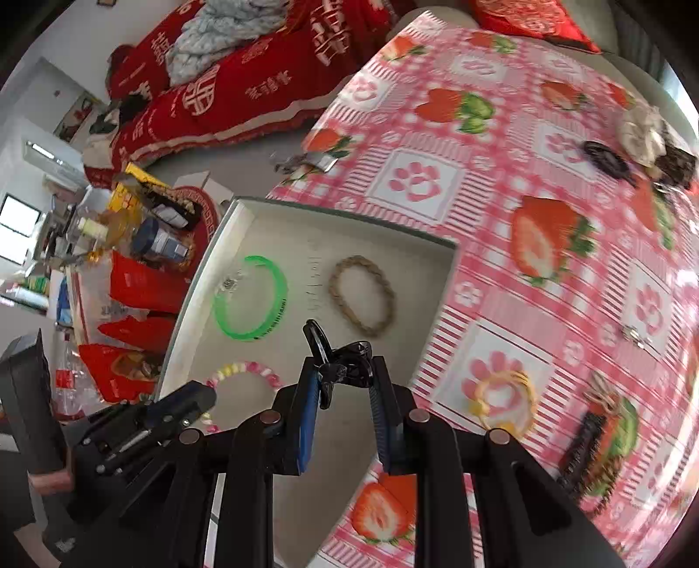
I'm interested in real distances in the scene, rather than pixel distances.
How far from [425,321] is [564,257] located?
0.422 ft

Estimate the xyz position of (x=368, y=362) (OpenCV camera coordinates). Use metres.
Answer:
(0.011, 0.027, 0.112)

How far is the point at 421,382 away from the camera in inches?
6.95

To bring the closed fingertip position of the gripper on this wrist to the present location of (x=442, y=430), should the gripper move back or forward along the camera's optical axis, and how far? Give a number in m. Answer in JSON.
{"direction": "back", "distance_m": 0.064}

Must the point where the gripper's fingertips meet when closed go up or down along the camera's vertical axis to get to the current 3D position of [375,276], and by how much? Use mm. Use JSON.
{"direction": "up", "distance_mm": 53}

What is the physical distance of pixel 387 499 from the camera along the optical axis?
16.1 centimetres

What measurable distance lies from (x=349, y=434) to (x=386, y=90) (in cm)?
37.5

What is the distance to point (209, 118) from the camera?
0.95m

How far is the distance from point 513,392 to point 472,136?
23.1 centimetres

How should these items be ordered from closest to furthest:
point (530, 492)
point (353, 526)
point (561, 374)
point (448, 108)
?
1. point (530, 492)
2. point (561, 374)
3. point (353, 526)
4. point (448, 108)

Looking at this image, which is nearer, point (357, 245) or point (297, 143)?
point (357, 245)

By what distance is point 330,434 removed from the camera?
0.18m

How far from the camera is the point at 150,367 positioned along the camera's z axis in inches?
18.40

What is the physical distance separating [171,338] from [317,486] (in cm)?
19.0

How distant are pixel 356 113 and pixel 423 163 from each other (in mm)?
122

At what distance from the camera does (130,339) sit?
1.320 feet

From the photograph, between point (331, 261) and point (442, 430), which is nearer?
point (442, 430)

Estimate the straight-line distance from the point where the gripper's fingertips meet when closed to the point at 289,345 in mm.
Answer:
92

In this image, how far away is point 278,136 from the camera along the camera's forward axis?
1.07 metres

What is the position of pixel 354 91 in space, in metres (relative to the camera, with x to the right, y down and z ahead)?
(0.014, -0.259, 0.264)

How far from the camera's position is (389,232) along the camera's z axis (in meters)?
0.18

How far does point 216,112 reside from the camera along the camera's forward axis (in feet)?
2.99

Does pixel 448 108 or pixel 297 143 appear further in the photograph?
pixel 297 143

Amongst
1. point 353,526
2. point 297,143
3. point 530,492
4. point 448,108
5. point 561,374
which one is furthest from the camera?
point 297,143

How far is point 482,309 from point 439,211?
0.09 m

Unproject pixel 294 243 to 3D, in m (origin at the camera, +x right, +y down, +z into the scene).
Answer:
(-0.043, -0.049, 0.235)

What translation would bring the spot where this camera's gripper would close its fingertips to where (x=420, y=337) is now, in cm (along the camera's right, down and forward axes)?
(5.3, -1.0, 5.0)
